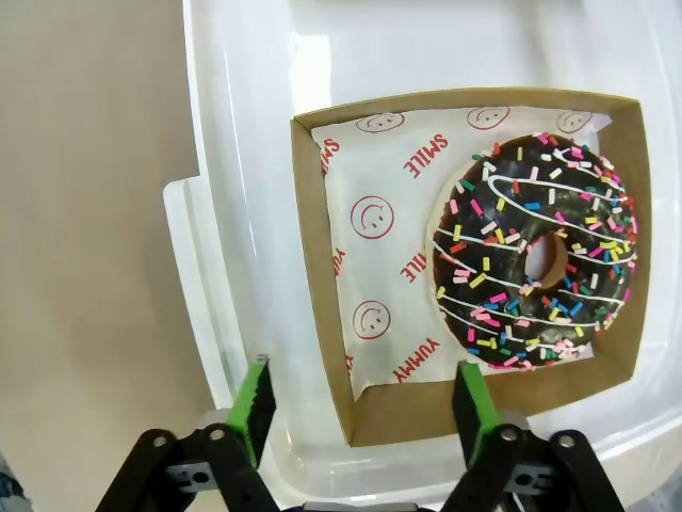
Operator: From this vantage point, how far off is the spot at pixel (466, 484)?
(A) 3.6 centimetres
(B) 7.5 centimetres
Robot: (B)
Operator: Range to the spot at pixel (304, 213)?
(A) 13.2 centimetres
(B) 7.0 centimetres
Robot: (A)
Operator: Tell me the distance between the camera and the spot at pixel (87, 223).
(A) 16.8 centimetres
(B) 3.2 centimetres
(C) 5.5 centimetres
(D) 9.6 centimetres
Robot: (A)
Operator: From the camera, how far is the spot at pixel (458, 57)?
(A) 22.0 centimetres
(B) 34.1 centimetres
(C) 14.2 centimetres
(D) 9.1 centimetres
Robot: (C)
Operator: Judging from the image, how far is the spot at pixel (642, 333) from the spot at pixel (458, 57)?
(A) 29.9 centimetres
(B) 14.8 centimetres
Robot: (B)
